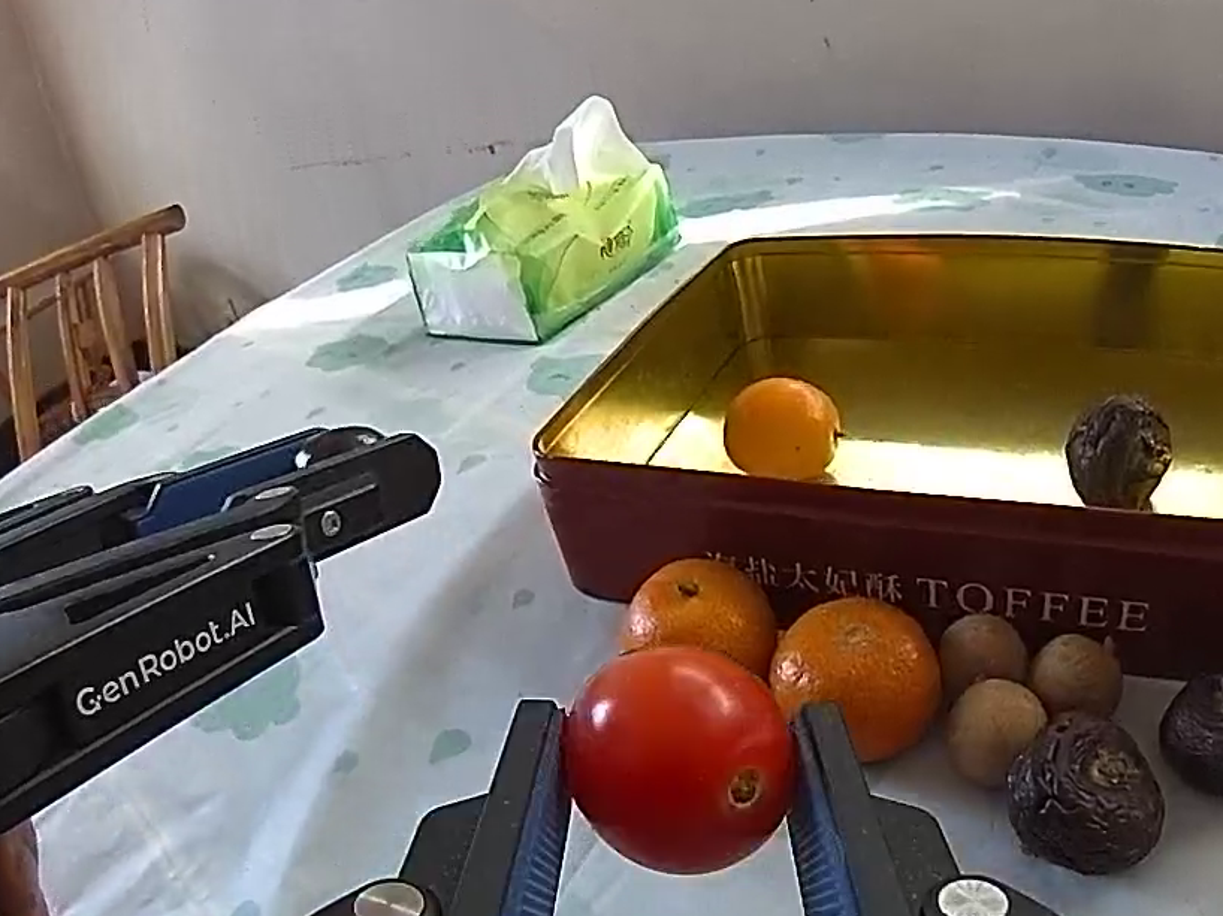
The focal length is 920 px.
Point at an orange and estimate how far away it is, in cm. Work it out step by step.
Location: (866, 655)
Opposite edges: (788, 630), (934, 715)
Size in the image = sqrt((934 - 788)**2 + (715 - 630)**2) = 169 px
Real size ~ 4.0 cm
Depth = focal length * real size / size in the image = 920 * 4.0 / 169 = 21.8 cm
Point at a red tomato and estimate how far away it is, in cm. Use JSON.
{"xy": [675, 743], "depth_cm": 10.3}
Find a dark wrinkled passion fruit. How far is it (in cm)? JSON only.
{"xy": [1123, 440], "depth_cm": 24.9}
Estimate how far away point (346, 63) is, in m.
1.225
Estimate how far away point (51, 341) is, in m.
1.297
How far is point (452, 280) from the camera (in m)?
0.475
